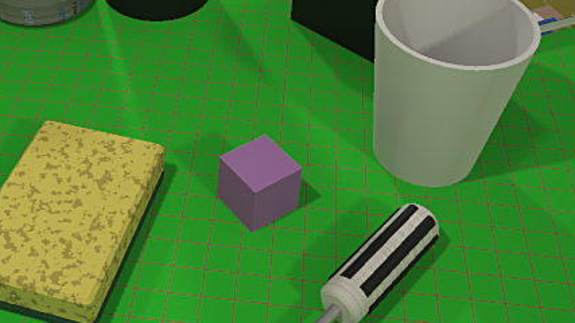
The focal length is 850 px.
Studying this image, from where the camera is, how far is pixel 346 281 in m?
0.392

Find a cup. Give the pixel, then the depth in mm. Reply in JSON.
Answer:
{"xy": [438, 97], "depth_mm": 415}

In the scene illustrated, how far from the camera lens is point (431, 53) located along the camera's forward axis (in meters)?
0.479

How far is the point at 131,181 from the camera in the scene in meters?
0.421

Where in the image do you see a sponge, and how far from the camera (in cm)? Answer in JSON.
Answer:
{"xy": [62, 226], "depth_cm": 39.6}

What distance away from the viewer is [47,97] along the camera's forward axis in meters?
0.495

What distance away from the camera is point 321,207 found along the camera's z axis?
1.484 feet

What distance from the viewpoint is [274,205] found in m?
0.434

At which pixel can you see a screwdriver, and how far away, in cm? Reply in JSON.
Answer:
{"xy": [365, 279], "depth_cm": 39.4}

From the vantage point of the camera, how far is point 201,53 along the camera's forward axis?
0.538 meters
